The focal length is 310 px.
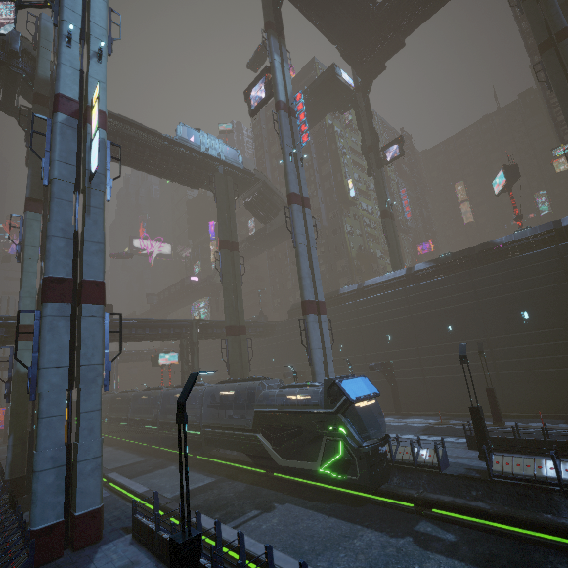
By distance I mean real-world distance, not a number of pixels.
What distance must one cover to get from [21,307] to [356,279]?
136ft

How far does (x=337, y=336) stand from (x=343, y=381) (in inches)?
854

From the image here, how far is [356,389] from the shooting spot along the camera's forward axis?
1524cm

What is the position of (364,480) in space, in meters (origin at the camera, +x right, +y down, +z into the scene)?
(3.64, 8.92, 13.82)

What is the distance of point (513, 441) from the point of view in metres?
15.4

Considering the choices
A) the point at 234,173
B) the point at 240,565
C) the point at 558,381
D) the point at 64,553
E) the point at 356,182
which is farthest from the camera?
the point at 356,182

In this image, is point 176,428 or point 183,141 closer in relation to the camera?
point 176,428

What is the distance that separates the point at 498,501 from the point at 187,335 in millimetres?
30732

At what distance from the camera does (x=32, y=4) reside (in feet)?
55.0

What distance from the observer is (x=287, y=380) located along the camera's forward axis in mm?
41937

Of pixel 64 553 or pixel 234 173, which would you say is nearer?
pixel 64 553

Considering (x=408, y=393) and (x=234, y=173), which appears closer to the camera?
(x=408, y=393)

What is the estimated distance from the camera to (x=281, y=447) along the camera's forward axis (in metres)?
17.2

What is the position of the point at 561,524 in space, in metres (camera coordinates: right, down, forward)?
(8.85, 7.67, 9.61)

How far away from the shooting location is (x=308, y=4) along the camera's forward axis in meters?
33.1

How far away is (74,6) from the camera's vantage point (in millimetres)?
16896

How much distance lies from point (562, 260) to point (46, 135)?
1298 inches

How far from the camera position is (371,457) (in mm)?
14242

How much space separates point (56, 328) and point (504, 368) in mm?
29720

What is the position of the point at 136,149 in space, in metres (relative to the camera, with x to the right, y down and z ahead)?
(-14.79, -13.47, 32.05)

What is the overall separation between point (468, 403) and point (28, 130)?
4102 cm

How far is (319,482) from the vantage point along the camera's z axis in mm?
16772

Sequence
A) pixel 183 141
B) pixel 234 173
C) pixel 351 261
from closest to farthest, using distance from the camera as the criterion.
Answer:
pixel 183 141 → pixel 234 173 → pixel 351 261
